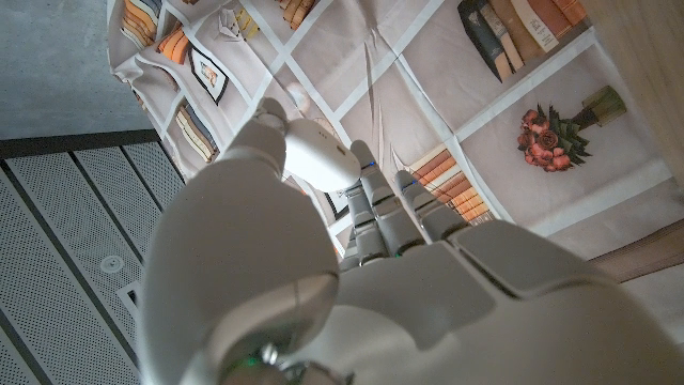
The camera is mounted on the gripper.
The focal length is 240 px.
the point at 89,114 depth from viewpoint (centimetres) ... 109.4
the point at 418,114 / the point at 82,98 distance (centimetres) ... 137.8
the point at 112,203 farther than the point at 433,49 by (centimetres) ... 76.1
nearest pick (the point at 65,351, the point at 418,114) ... point at 418,114
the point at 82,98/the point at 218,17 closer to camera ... point at 218,17
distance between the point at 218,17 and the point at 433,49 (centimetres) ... 44.0
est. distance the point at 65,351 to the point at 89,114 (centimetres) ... 90.3
